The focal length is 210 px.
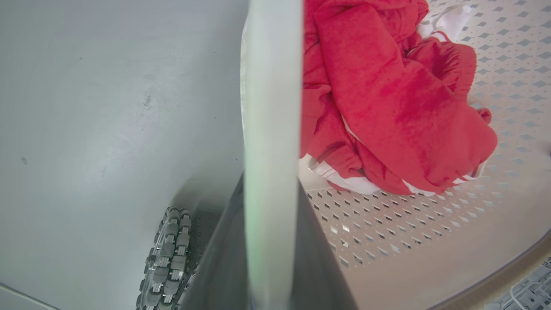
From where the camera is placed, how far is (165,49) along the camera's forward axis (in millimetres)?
213

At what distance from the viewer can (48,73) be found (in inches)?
7.77

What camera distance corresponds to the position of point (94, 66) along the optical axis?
200mm

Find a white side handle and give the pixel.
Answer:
[271,107]

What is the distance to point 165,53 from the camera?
0.21 metres

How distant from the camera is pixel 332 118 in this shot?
8.03 inches

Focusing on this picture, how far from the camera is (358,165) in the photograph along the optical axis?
21.6 cm

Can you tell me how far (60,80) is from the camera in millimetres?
200
